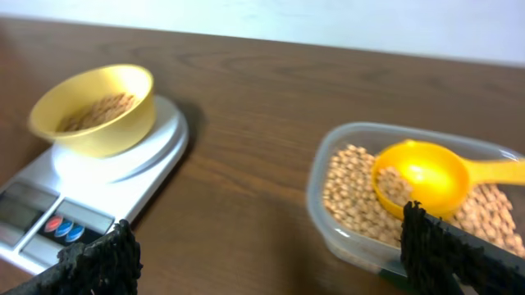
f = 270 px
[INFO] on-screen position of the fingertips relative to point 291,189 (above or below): below
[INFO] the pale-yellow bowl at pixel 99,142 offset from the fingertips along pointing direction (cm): 15.3
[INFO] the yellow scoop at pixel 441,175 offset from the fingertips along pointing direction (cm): 11.2
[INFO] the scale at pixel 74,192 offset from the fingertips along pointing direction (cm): 14.6
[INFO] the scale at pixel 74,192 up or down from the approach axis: down
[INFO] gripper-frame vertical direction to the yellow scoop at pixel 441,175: down
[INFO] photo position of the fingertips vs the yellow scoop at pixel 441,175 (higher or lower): lower
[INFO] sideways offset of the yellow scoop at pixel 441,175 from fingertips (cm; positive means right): 14.5
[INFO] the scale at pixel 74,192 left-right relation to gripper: left
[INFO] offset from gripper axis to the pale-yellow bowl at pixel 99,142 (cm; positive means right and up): (-15.0, -2.8)
